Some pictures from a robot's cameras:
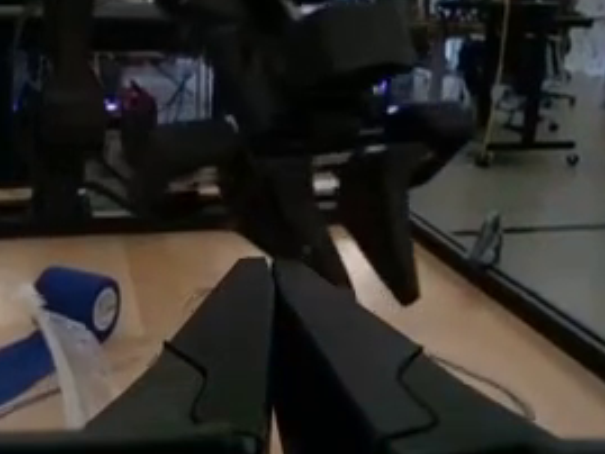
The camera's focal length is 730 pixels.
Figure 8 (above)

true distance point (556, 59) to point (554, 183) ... 1.04 metres
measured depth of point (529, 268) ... 3.11 metres
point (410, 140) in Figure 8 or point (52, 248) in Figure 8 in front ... Point (410, 140) in Figure 8
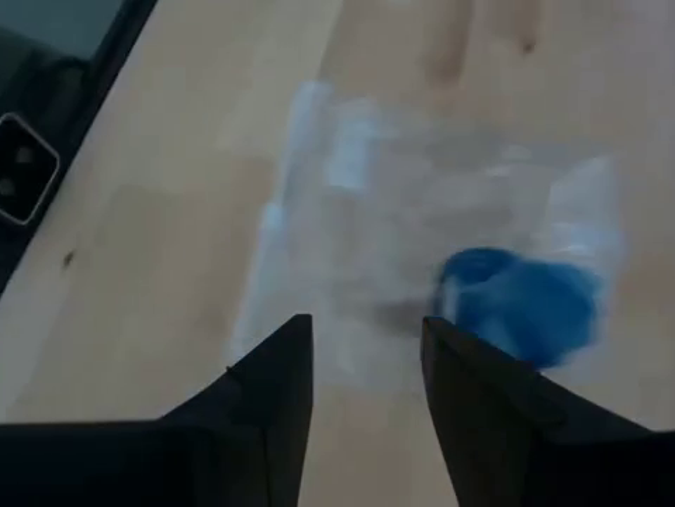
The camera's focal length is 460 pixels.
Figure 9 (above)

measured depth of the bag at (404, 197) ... 0.25 metres
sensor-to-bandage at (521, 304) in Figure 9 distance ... 0.19 metres
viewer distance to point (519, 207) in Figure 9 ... 0.25 metres
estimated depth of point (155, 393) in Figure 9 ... 0.21 metres
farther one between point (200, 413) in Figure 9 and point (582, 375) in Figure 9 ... Point (582, 375) in Figure 9
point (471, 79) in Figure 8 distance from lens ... 5.03 metres
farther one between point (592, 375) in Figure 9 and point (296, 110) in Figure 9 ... Point (296, 110) in Figure 9
